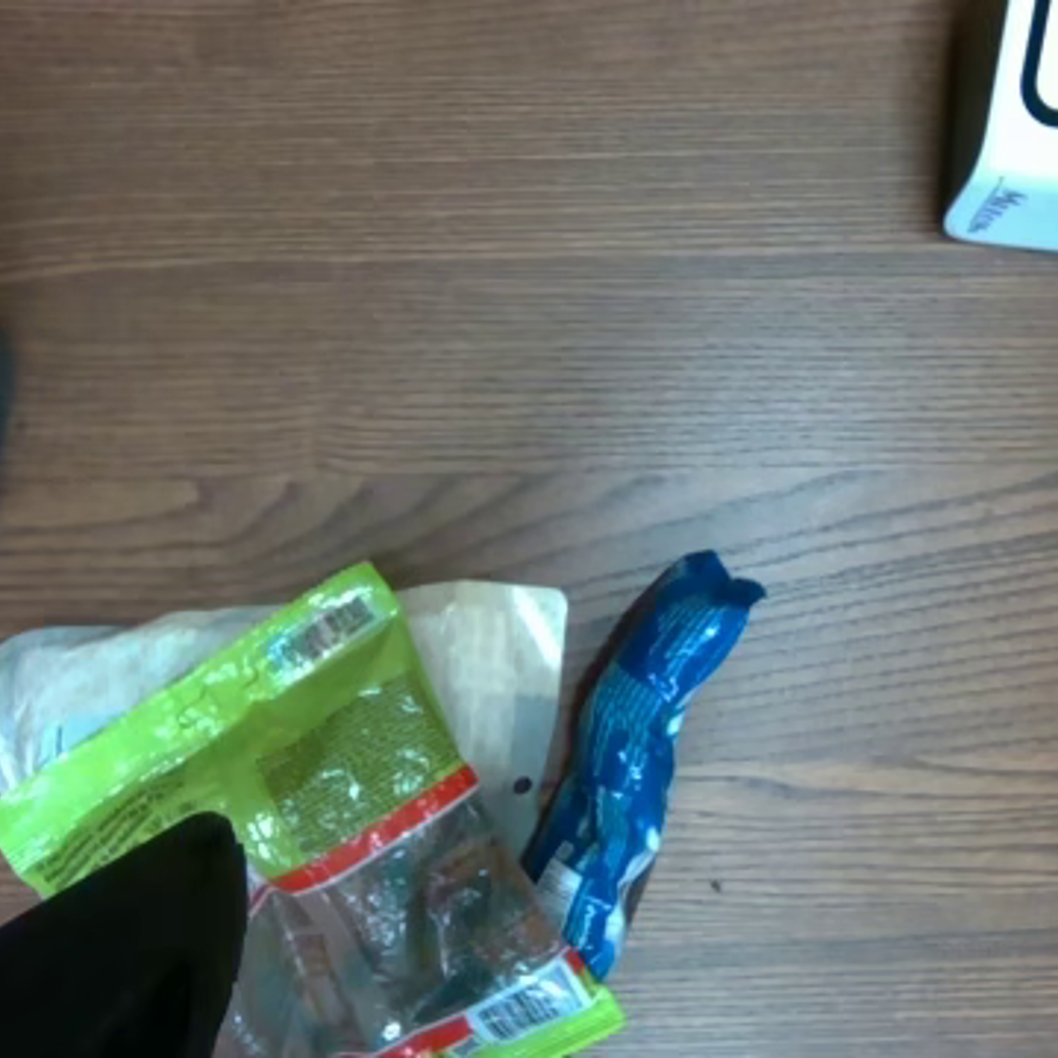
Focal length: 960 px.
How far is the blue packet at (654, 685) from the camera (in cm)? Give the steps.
Real size ≈ 15.1 cm
Edge pixels: (559, 923), (709, 549)
Apparent size = sqrt((709 - 559)^2 + (923 - 549)^2) = 403 px
Distance from the camera = focal length * real size / apparent size = 960 * 15.1 / 403 = 36.0 cm
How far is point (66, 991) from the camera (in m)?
0.068
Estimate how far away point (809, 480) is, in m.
0.402
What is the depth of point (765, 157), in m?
0.408
